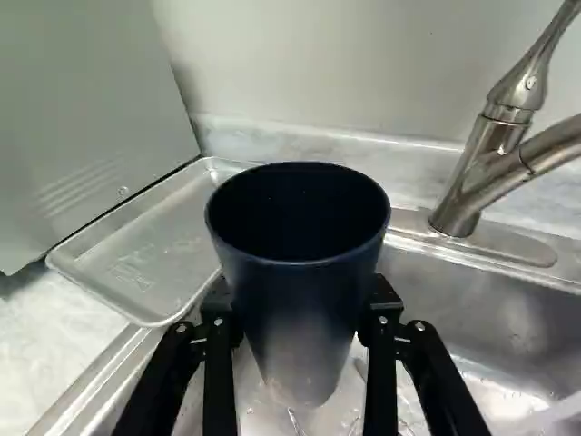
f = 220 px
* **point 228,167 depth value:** 0.47m
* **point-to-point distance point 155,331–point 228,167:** 0.34m
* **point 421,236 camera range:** 0.30m
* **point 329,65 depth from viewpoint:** 0.33m
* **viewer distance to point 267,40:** 0.34m
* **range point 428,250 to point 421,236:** 0.02m
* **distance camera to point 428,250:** 0.29m
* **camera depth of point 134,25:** 0.29m
